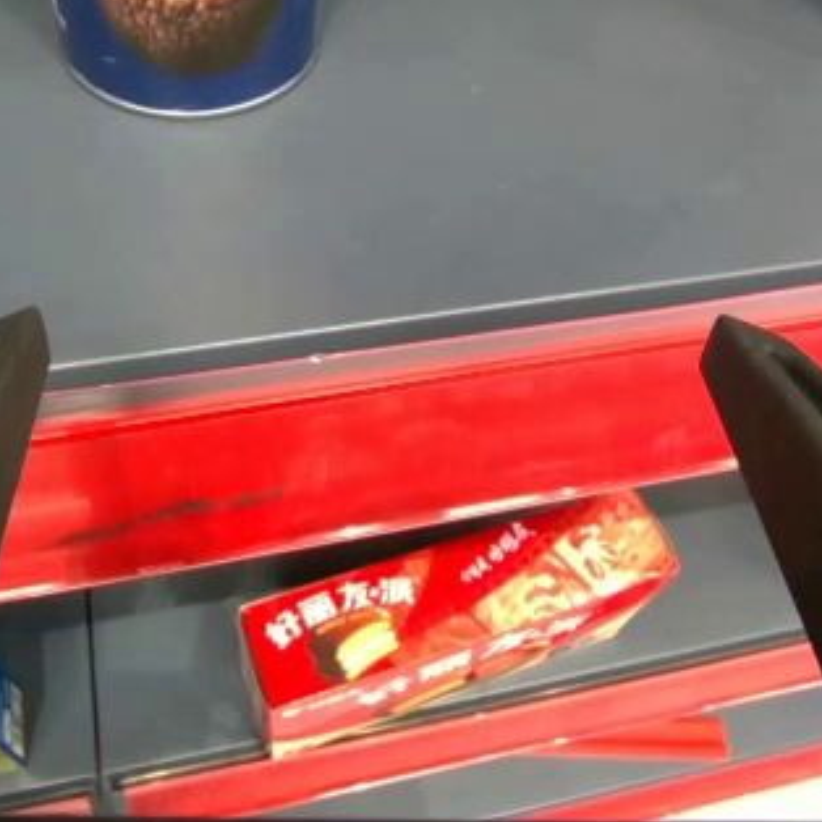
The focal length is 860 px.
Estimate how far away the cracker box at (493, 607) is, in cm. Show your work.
Physical size ≈ 23.0 cm
Endpoints: (253, 683), (672, 551)
Size in the image = sqrt((672 - 253)^2 + (683 - 551)^2) = 439 px
Distance = focal length * physical size / size in the image = 860 * 23.0 / 439 = 45.1 cm
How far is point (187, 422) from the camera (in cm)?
16.9
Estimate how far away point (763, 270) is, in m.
0.185
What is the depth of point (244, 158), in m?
0.201
